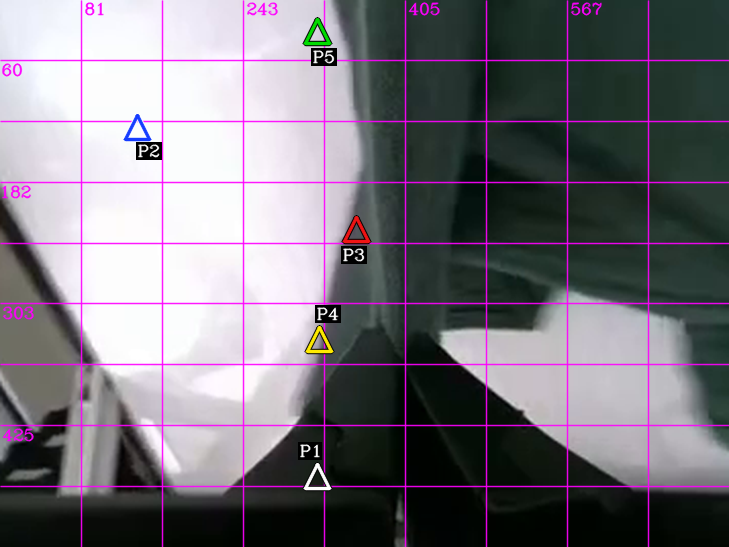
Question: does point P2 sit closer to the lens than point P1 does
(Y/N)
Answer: N

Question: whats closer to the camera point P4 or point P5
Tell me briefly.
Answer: Point P5, it seems.

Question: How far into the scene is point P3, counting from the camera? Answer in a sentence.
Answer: Point P3 sits about 237 mm away.

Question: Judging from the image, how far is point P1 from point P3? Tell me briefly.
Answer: Looks like 179 mm.

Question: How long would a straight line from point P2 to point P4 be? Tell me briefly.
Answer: ~109 mm

